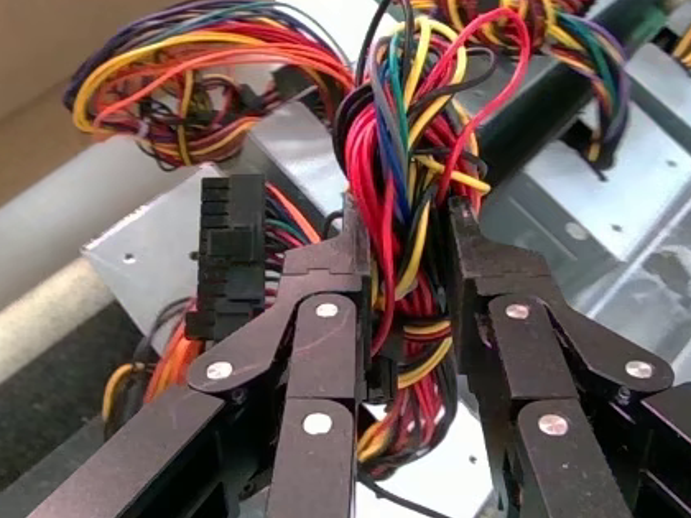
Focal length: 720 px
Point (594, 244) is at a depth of 34.2 cm.
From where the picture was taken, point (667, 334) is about 49.8 cm away.
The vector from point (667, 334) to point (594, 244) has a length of 19.7 cm.
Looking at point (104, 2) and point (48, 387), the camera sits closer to point (48, 387).
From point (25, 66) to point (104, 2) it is 6.5 cm.
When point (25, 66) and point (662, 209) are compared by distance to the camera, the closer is point (662, 209).
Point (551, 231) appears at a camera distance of 35.1 cm.
